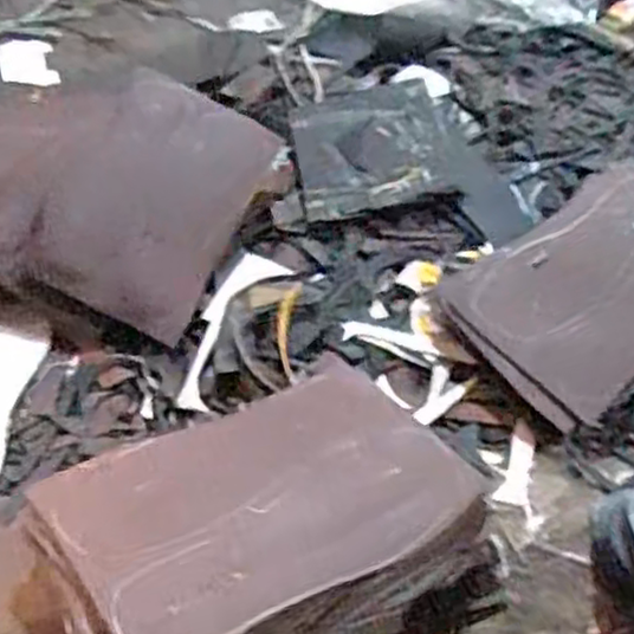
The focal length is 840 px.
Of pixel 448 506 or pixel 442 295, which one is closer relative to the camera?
pixel 448 506

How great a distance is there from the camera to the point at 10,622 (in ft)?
1.877

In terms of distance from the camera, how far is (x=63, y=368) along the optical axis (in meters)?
0.765

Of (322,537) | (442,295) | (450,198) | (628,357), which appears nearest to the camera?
(322,537)

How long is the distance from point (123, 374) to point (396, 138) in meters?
0.381

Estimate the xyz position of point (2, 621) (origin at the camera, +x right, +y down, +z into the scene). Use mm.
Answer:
(-206, 201, 573)

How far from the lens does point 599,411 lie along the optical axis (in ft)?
2.337

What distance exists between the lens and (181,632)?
492 millimetres

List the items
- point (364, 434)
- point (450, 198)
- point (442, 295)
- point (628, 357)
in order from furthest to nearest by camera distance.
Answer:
1. point (450, 198)
2. point (442, 295)
3. point (628, 357)
4. point (364, 434)

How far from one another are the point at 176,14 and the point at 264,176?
1.251 ft

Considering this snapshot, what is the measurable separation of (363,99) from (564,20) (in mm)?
364

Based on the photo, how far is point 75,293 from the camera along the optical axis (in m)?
0.794

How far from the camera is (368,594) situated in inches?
21.73

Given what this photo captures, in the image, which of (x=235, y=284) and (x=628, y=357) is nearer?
(x=628, y=357)

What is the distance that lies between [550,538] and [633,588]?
6.7 cm

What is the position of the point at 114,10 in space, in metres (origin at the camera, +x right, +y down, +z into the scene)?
(-0.270, -0.412, 1.138)

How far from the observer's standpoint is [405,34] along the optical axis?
3.484 ft

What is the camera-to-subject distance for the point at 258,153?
90.5 centimetres

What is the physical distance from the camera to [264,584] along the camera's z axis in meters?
0.516

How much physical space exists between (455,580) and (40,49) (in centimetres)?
86.3

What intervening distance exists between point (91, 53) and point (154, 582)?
793 mm

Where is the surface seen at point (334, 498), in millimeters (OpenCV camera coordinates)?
(12, 122, 570)

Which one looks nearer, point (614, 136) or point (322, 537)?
point (322, 537)
